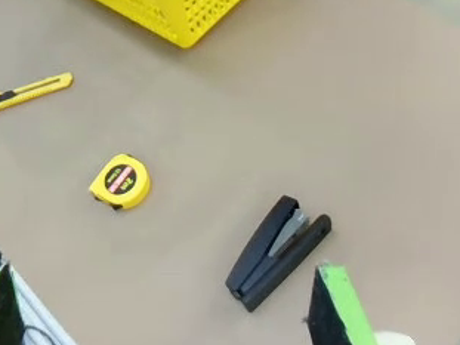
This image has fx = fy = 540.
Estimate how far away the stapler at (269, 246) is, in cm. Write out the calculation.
Real size ≈ 5.3 cm
Edge pixels: (254, 232), (293, 269)
Size in the image = √((293 - 254)² + (269 - 232)²) = 54 px
Depth = focal length · real size / size in the image = 540 · 5.3 / 54 = 53.0 cm
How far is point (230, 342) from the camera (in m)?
0.490
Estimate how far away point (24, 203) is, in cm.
65.3
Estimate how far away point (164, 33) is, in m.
0.709
